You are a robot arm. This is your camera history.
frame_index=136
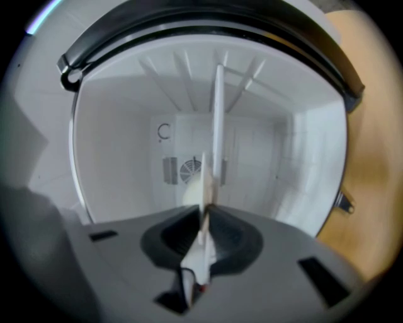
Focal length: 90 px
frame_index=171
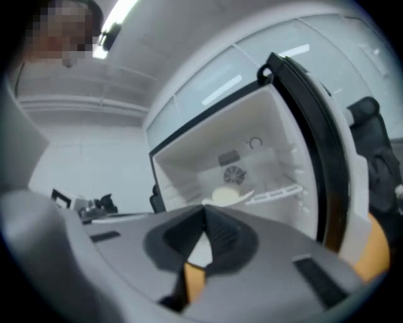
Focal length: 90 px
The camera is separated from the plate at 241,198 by 0.205 meters.
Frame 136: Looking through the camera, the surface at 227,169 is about 0.266 meters away.
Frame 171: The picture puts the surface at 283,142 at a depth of 0.164 meters.
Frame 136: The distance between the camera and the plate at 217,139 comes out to 0.106 meters.
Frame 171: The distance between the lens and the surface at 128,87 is 1.434 meters.
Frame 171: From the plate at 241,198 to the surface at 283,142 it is 0.155 meters.
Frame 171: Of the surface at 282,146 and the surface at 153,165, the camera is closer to the surface at 282,146.
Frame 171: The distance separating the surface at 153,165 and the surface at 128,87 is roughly 2.412 meters.
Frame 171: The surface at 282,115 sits 0.121 meters from the camera.
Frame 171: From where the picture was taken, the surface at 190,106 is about 1.063 meters away.
